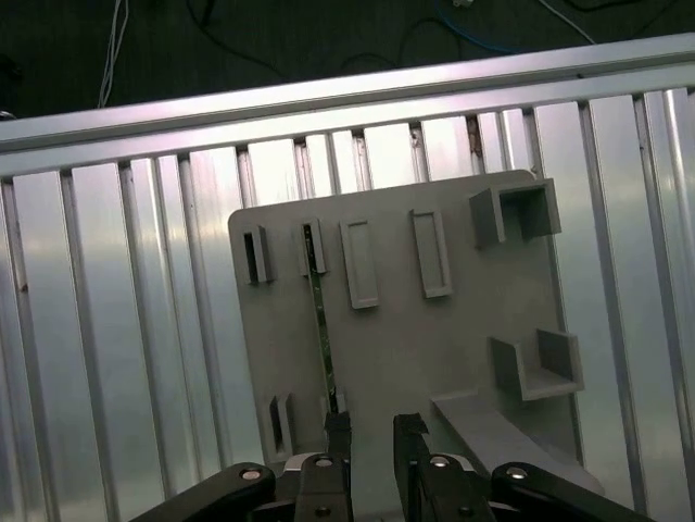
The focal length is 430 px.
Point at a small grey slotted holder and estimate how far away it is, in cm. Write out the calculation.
Position in the image: (436, 271)
Edge pixels: (251, 370), (560, 325)
Span in the image = sqrt((560 - 251)^2 + (370 - 325)^2) = 312 px
True span ≈ 20.6 cm
Depth = focal length * true span / span in the image = 430 * 20.6 / 312 = 28.4 cm
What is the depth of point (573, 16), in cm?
114.6
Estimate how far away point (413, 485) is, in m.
0.12
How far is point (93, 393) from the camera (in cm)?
28.4
